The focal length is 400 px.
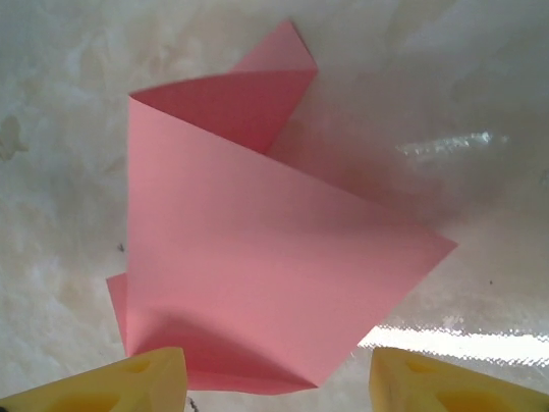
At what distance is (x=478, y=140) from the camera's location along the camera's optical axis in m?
0.122

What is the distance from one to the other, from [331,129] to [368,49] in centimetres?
2.9

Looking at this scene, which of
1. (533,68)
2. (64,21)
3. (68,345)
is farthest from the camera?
(68,345)

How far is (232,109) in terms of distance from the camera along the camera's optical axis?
5.28 inches

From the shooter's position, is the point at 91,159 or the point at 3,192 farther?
the point at 3,192

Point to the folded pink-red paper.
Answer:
(256, 261)

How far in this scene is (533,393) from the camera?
0.218 feet

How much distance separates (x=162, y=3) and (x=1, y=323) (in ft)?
0.984

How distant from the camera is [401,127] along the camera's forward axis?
133 millimetres

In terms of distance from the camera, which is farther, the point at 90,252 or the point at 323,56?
the point at 90,252

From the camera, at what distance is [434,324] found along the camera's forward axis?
0.456ft

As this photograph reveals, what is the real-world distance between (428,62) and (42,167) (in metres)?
0.233

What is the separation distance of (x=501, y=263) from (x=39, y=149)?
0.258 meters

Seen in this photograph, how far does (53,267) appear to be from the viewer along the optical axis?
26.9cm

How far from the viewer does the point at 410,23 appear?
0.126 meters

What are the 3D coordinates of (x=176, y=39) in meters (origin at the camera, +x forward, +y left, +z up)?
(0.177, 0.043, 0.073)

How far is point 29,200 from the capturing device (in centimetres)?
26.8

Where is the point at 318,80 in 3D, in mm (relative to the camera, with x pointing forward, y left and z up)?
(146, -16, 46)
